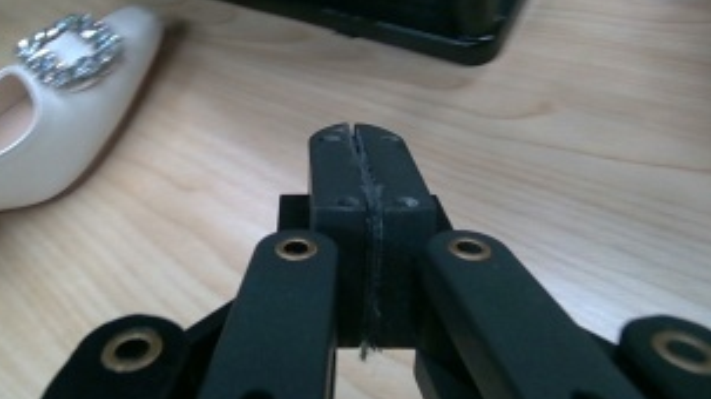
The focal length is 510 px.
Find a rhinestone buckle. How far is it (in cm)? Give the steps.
Position in the image: (69, 73)
Opposite edges: (36, 73), (111, 33)
Size in pixels = √((111 - 36)² + (73 - 33)²) = 85 px
True size ≈ 3.8 cm
Distance = focal length × true size / size in pixels = 510 × 3.8 / 85 = 22.8 cm
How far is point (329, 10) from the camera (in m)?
0.243
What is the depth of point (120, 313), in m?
0.209
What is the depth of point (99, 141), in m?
0.245
